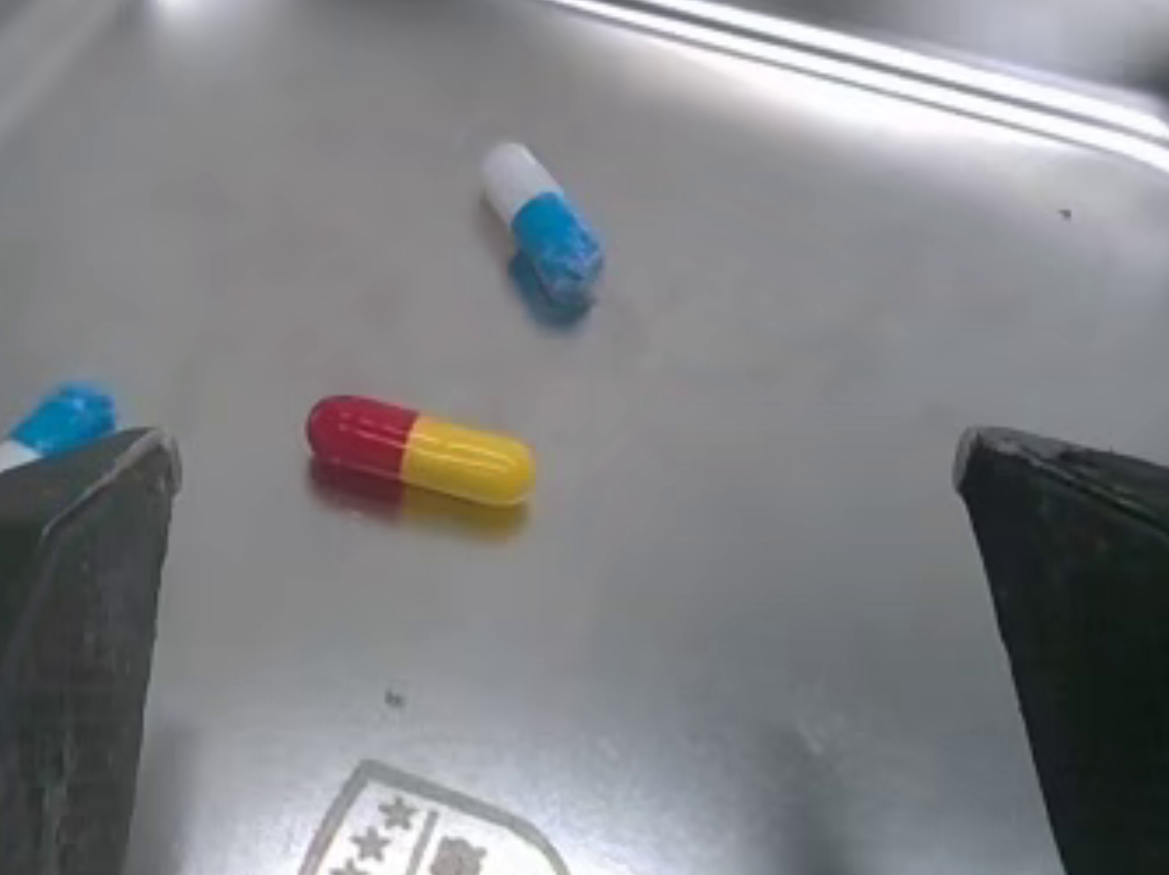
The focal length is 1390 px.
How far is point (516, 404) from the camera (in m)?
0.14
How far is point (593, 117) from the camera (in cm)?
17.8
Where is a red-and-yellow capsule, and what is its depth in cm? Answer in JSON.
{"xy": [362, 435], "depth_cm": 13.4}
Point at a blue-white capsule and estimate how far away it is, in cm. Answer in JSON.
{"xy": [558, 243], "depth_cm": 15.4}
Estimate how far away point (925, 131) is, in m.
0.18
